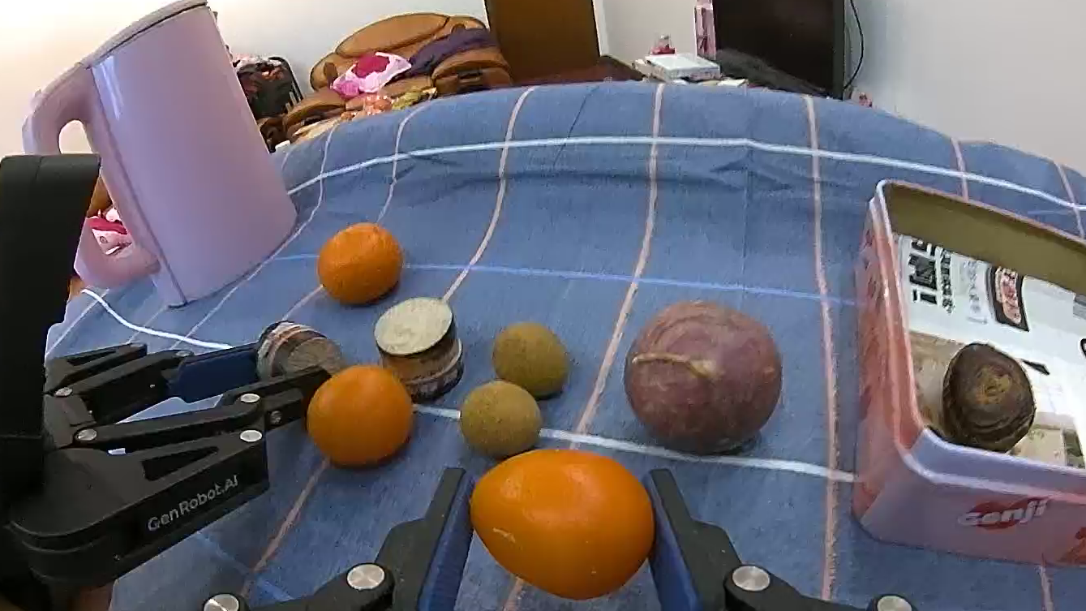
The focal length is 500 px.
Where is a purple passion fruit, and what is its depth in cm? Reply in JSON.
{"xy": [702, 389], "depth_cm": 13.1}
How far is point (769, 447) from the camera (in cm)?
15.4
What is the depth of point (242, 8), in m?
2.721
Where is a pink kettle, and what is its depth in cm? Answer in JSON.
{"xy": [179, 152], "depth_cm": 24.8}
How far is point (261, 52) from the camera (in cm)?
301.4
